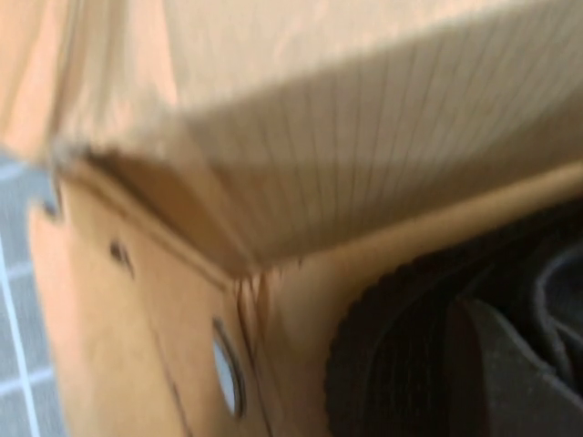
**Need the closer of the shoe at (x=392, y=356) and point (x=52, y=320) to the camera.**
From the camera's viewpoint, the closer of the shoe at (x=392, y=356) and point (x=52, y=320) is point (x=52, y=320).

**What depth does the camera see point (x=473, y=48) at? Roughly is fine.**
The camera is separated from point (x=473, y=48) by 94 mm.

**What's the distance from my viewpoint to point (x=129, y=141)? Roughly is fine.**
From the viewpoint of this photo, point (x=129, y=141) is 89 mm away.

